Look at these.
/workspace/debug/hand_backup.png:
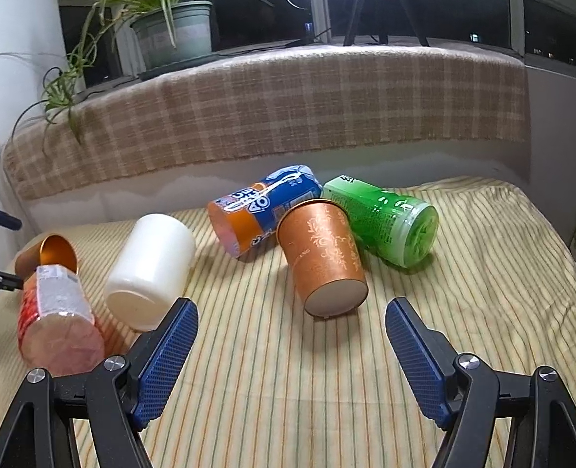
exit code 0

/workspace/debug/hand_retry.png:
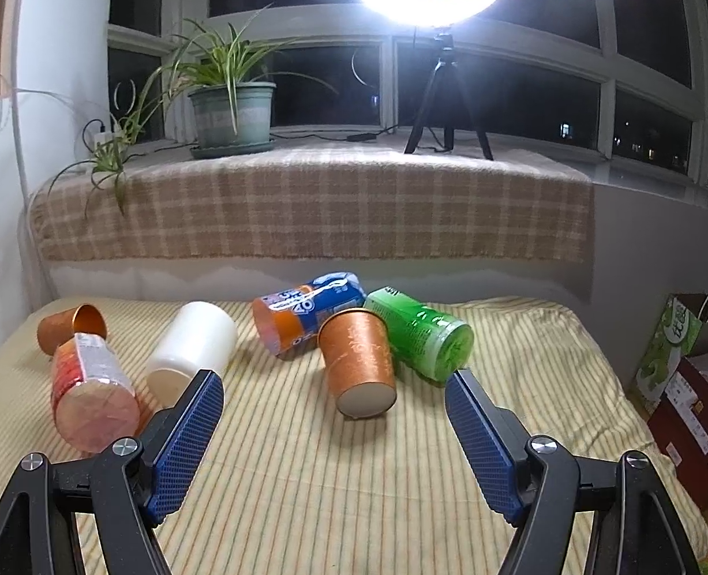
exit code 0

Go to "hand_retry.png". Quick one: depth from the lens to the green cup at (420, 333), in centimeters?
around 33.3 cm
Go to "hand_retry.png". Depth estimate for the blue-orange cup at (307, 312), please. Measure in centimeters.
around 37.3 cm
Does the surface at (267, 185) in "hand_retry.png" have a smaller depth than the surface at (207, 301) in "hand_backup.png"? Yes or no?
no
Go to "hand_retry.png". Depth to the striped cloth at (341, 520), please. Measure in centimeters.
around 21.2 cm
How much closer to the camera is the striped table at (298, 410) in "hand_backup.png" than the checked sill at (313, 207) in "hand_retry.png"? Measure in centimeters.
26.1 cm
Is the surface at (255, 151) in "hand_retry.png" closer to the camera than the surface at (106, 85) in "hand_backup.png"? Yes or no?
yes
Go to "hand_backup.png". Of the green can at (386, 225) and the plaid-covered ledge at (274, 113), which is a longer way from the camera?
the plaid-covered ledge
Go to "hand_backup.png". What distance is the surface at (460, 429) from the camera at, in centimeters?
around 4.8 cm
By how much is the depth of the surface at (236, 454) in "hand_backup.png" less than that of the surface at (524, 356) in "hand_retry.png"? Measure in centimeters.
20.6 cm
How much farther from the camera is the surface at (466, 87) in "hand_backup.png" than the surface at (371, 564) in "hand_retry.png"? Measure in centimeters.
14.1 cm
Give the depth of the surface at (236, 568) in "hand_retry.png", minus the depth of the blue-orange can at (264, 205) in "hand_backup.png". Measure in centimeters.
-13.6 cm
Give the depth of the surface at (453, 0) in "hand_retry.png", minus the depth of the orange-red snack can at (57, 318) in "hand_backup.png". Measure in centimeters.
20.5 cm
